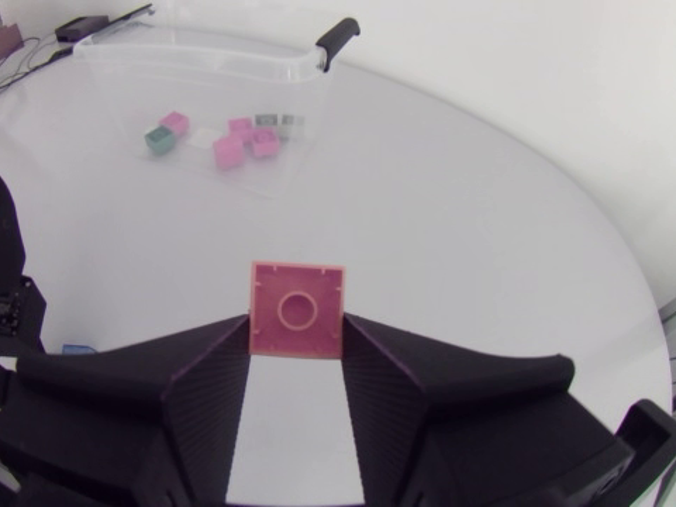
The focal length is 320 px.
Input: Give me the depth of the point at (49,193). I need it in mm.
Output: It's roughly 298 mm from the lens.
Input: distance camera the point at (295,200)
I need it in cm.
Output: It's roughly 35.2 cm from the lens.
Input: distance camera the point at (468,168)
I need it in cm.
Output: The point at (468,168) sits about 44.3 cm away.
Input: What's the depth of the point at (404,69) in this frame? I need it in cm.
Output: Approximately 54.3 cm.
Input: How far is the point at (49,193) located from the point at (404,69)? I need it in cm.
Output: approx 64.4 cm
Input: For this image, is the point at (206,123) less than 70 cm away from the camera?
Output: Yes.
